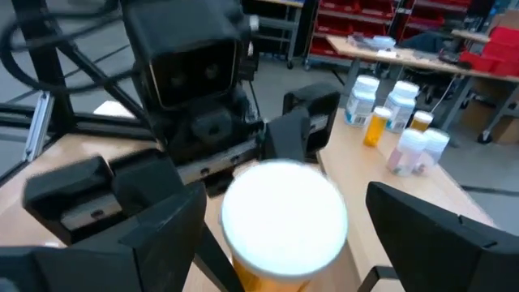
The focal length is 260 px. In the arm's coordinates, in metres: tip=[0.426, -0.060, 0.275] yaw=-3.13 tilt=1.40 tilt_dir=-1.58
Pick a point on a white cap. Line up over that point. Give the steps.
White cap: at (285, 214)
Going straight down, the gripper lands at: (285, 192)
Gap right in the image ≈ -0.001 m
Gap up in the image ≈ -0.016 m
Image right, in the arm's axes = (cos(yaw), sin(yaw)) = (cos(-3.13), sin(-3.13)) = (-1.000, -0.012)
Image up, in the arm's axes = (-sin(yaw), cos(yaw)) = (0.012, -1.000)
Move = gap right * image right + gap up * image up = -0.001 * (-1.000, -0.012) + (-0.016) * (0.012, -1.000) = (0.001, 0.016) m
Goal = tip + move = (0.426, -0.060) + (0.001, 0.016) = (0.427, -0.044) m
Length of the move = sqrt(0.001^2 + 0.016^2) = 0.016 m
Already lined up (within 0.02 m)? 0.016 < 0.02, so yes
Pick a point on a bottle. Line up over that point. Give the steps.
Bottle: at (406, 154)
Going straight down, the gripper lands at: (285, 192)
Gap right in the image ≈ 0.209 m
Gap up in the image ≈ 0.227 m
Image right, in the arm's axes = (cos(yaw), sin(yaw)) = (cos(-3.13), sin(-3.13)) = (-1.000, -0.012)
Image up, in the arm's axes = (-sin(yaw), cos(yaw)) = (0.012, -1.000)
Move = gap right * image right + gap up * image up = 0.209 * (-1.000, -0.012) + 0.227 * (0.012, -1.000) = (-0.206, -0.230) m
Goal = tip + move = (0.426, -0.060) + (-0.206, -0.230) = (0.220, -0.290) m
Length of the move = sqrt((-0.206)^2 + (-0.230)^2) = 0.309 m
Already lined up (within 0.02 m)? 0.309 >= 0.02, so no
